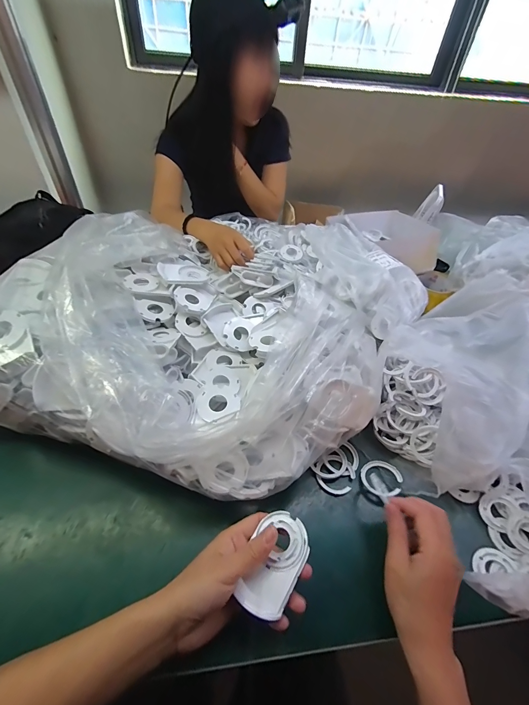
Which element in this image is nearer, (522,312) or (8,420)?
(8,420)

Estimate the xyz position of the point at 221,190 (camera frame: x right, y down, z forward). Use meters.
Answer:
(-0.143, -0.540, 1.005)

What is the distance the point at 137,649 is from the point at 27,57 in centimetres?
94.9

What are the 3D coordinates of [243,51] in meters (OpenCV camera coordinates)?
(-0.046, -0.670, 0.671)

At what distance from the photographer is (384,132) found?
150.9 cm

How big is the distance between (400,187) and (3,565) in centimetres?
209.3

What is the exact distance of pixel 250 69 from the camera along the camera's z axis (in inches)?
27.67

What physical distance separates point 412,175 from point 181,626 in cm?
206.2

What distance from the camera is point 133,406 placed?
32.0 cm

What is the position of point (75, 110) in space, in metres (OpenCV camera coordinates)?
(-0.753, -0.963, 1.199)

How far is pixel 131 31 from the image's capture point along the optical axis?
110.0 cm

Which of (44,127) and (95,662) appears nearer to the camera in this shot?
(95,662)

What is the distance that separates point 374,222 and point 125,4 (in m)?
1.19

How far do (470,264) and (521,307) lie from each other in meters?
0.22

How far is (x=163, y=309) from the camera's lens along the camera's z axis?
47.5 cm

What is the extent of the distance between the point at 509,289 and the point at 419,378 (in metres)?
0.20

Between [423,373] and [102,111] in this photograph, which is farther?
[102,111]

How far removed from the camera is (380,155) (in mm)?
1590

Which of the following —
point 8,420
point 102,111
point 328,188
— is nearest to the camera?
point 8,420

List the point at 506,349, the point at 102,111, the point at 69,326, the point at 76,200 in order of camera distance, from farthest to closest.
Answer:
the point at 102,111
the point at 76,200
the point at 506,349
the point at 69,326

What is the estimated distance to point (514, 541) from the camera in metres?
0.35

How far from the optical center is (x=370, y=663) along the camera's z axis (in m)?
0.43

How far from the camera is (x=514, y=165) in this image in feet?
5.34
